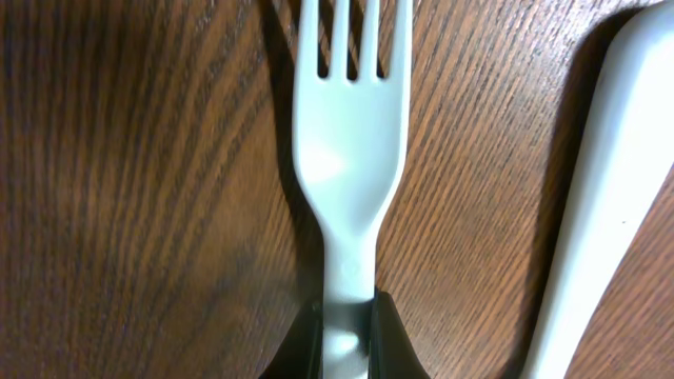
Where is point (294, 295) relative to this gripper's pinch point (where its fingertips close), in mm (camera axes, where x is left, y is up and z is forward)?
(11, 5, 2)

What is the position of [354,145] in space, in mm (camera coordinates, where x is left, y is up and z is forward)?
(-5, 10, 78)

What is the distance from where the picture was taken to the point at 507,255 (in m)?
0.09

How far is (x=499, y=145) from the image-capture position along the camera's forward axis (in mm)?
82

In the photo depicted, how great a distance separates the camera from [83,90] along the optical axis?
0.246 ft

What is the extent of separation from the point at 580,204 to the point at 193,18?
9.8 cm

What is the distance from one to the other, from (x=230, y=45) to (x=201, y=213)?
4.1 cm

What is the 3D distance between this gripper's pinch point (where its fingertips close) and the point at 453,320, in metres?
0.04

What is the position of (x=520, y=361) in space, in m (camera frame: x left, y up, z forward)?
(-0.060, -0.055, 0.108)

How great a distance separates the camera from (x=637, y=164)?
7.6 centimetres

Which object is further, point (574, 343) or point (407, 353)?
point (574, 343)

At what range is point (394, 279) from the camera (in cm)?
9.5

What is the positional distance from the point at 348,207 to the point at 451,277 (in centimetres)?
3.8

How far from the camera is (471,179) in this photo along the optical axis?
0.08 meters

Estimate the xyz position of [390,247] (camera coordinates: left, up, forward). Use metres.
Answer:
(-0.015, -0.016, 0.091)

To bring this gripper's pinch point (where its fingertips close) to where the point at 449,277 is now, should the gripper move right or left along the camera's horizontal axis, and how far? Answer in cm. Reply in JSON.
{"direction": "right", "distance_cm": 3.2}

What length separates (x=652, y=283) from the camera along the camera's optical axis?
0.321 feet

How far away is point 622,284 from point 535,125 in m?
0.06

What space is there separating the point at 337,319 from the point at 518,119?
67 millimetres

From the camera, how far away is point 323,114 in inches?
2.99

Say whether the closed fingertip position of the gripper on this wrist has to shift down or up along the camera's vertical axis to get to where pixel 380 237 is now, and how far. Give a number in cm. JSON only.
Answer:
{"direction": "up", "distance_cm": 2.2}

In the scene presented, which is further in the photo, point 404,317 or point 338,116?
point 404,317

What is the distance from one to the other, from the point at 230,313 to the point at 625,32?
116mm

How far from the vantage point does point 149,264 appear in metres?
0.09

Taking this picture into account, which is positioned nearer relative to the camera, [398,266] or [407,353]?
[407,353]
